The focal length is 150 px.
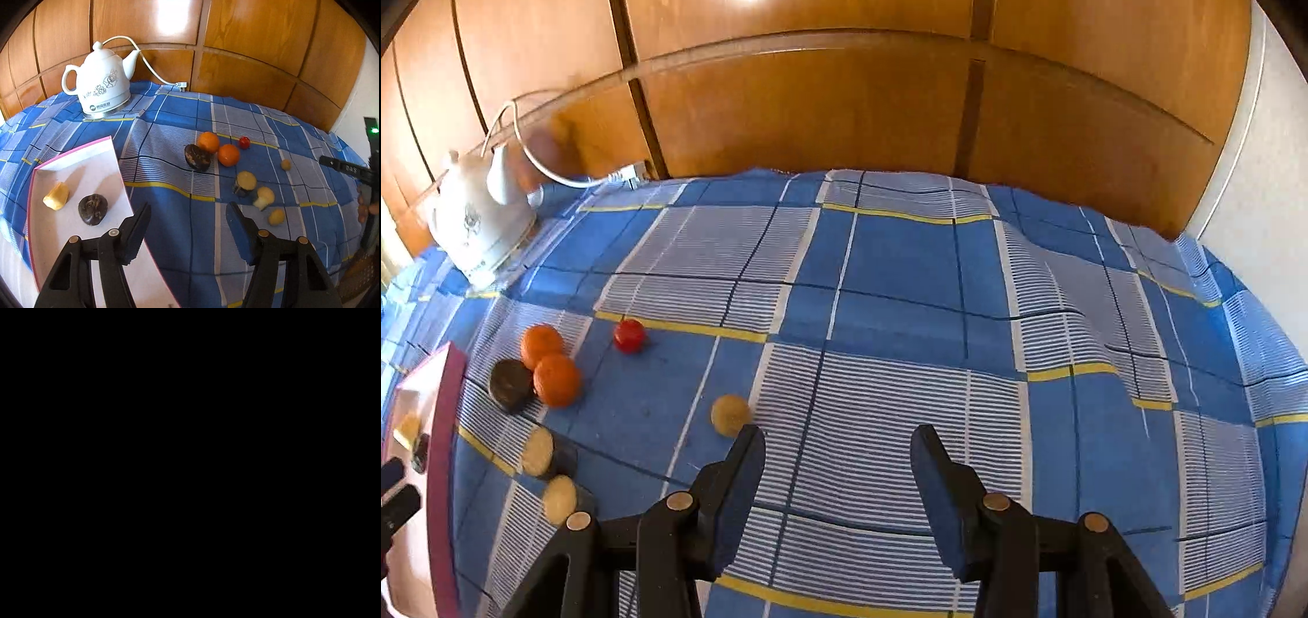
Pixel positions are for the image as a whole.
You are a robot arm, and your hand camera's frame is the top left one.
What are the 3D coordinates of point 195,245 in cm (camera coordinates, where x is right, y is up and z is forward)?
(0.9, -9.5, 15.4)

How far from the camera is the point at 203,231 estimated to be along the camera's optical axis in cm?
17.6

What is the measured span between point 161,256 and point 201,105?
1.210 ft

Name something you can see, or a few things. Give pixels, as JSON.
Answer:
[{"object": "pink-edged tray", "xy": [111, 152]}]

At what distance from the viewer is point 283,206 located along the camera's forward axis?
214 millimetres

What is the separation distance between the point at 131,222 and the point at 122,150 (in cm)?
19.3

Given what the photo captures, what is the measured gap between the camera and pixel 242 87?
0.434 meters

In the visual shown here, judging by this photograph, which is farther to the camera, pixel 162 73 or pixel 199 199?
pixel 162 73

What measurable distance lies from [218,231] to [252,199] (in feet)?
0.266

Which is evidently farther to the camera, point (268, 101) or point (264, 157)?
point (268, 101)

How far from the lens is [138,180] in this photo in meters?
0.206

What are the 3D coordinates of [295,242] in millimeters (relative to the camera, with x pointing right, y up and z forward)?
(64, -47, 61)

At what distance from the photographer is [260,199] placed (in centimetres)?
19.6

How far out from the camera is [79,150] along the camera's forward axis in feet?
0.669

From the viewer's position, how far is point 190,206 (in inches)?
7.69

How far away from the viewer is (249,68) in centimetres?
37.5

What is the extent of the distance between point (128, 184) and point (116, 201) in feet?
0.107

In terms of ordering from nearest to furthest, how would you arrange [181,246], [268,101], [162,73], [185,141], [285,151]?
[181,246]
[185,141]
[285,151]
[162,73]
[268,101]
